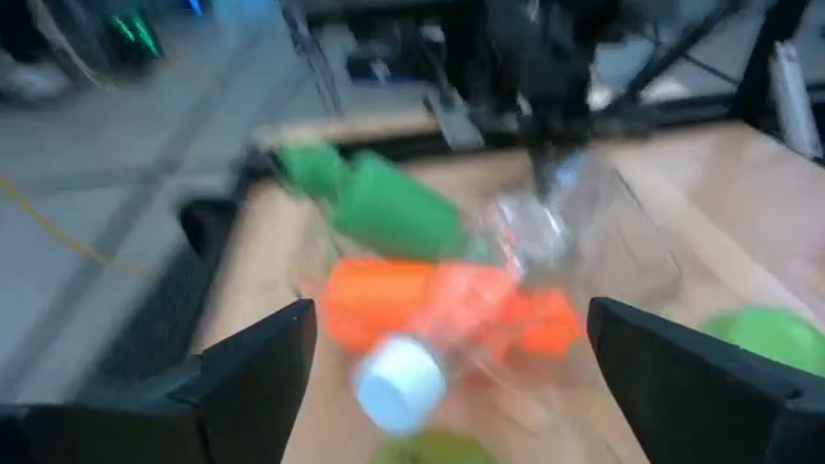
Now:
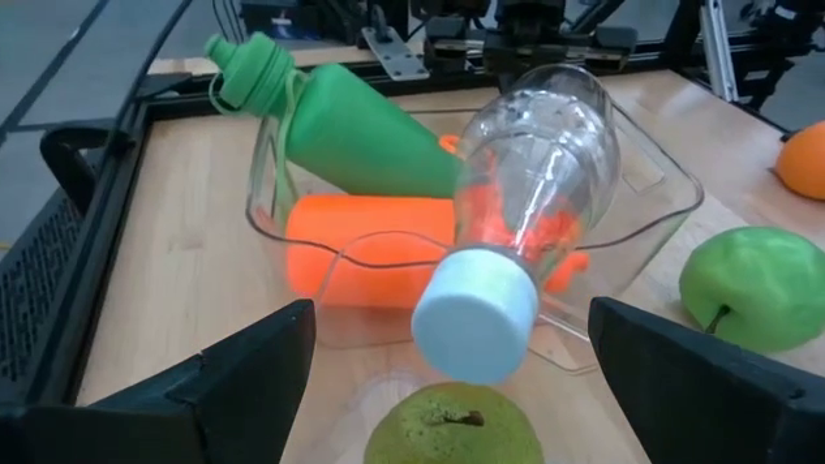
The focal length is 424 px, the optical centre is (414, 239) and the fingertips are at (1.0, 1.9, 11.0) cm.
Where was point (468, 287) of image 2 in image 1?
[385, 373]
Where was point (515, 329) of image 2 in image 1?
[412, 406]
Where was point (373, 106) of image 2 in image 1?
[403, 195]
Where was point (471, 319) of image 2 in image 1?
[386, 394]
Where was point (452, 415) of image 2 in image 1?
[408, 456]
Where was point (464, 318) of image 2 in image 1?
[382, 393]
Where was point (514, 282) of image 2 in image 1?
[421, 372]
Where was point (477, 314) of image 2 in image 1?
[389, 392]
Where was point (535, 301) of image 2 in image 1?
[441, 386]
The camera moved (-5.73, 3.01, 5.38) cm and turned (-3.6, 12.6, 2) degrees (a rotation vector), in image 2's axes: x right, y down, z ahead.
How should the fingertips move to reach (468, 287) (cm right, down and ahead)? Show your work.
In image 1: (385, 373)
Lens distortion: small
With the camera's turn undone = (385, 373) rotated by (3.6, -12.6, -2) degrees = (294, 351)
Parallax in x = 294 − 468 = -174 px
Pixels from centre = 294 − 414 = -120 px
Depth = (focal length × move right − pixels from centre × move ahead) ÷ parallax = (424 × (-5.73) − (-120) × 5.38) ÷ (-174) = (-2429.52 − (-645.6)) ÷ (-174) = -1783.92 ÷ (-174) = 10.3 cm
Right of the camera = (x − centre x) × depth ÷ focal length = (468 − 414) × 10.3 ÷ 424 = 1.3 cm
Down from the camera = (y − centre y) × depth ÷ focal length = (287 − 239) × 10.3 ÷ 424 = 1.2 cm
From the fingertips = (right, down, depth) − fingertips = (1.3, 1.2, 10.3) − (1.0, 1.9, 11.0) = (0.3, -0.7, -0.7) cm
Is that point where the fingertips would close? yes
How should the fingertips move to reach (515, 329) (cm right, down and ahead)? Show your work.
In image 1: (412, 406)
Lens distortion: small
With the camera's turn undone = (412, 406) rotated by (3.6, -12.6, -2) degrees = (324, 381)
Parallax in x = 324 − 515 = -191 px
Pixels from centre = 324 − 414 = -90 px
Depth = (focal length × move right − pixels from centre × move ahead) ÷ parallax = (424 × (-5.73) − (-90) × 5.38) ÷ (-191) = (-2429.52 − (-484.2)) ÷ (-191) = -1945.32 ÷ (-191) = 10.2 cm
Right of the camera = (x − centre x) × depth ÷ focal length = (515 − 414) × 10.2 ÷ 424 = 2.4 cm
Down from the camera = (y − centre y) × depth ÷ focal length = (329 − 239) × 10.2 ÷ 424 = 2.2 cm
From the fingertips = (right, down, depth) − fingertips = (2.4, 2.2, 10.2) − (1.0, 1.9, 11.0) = (1.4, 0.3, -0.8) cm
Is that point where the fingertips would close? yes
